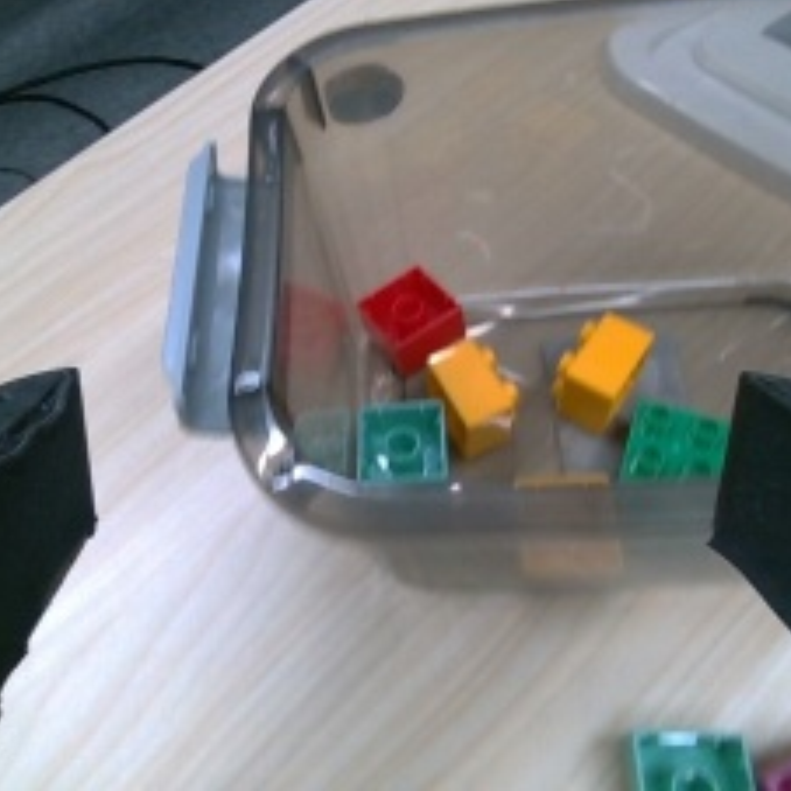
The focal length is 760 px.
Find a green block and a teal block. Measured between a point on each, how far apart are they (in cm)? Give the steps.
Green block: pixel (666, 757), depth ≈ 22.7 cm
Teal block: pixel (677, 435), depth ≈ 26.5 cm
Difference across the image ≈ 9.6 cm
Depth difference = 26.5 − 22.7 = 3.8 cm
Distance = √(difference across the image² + depth difference²) = √(9.6² + 3.8²) = 10.3 cm
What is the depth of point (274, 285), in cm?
19.4
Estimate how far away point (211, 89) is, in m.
0.43
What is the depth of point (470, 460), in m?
0.29
